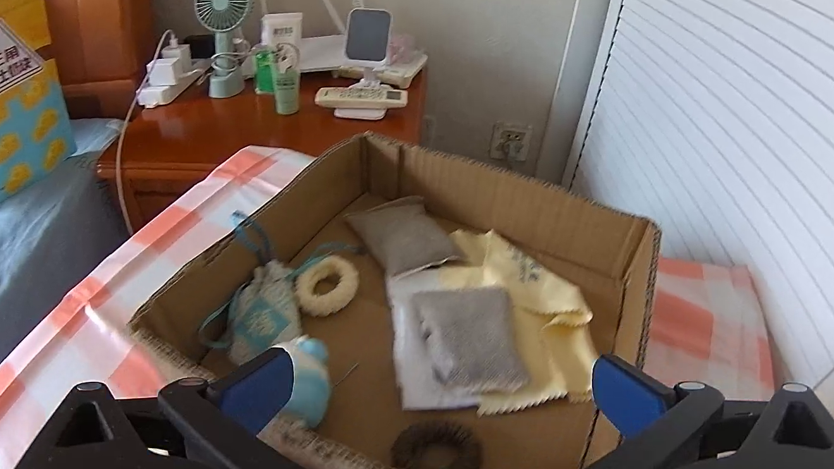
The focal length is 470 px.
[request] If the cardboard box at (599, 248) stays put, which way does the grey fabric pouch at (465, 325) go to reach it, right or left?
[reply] Right.
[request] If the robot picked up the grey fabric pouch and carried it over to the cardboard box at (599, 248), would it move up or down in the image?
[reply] Up.
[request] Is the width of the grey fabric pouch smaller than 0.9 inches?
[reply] No.
